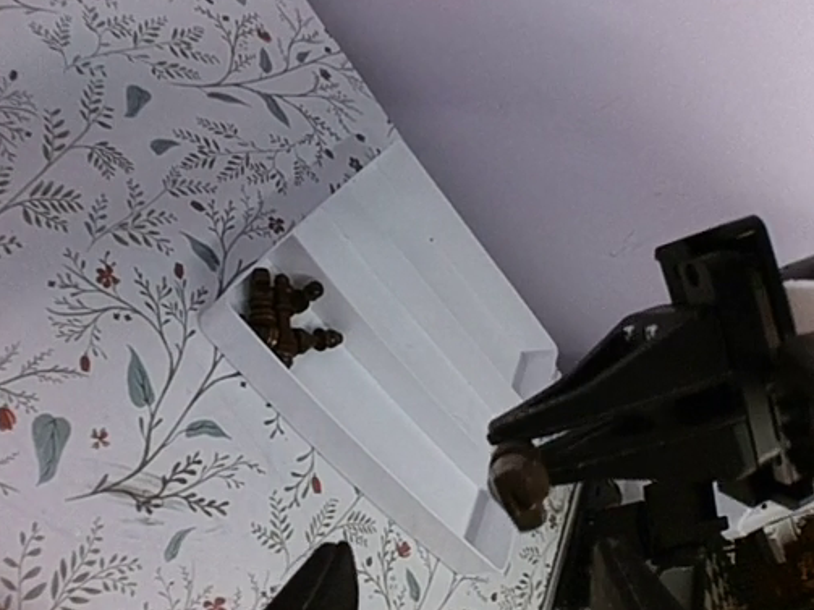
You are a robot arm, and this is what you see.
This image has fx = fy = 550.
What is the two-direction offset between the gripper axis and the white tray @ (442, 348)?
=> left 27 millimetres, then down 159 millimetres
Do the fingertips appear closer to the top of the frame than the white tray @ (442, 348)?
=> no
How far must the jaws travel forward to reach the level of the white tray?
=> about 336 millimetres
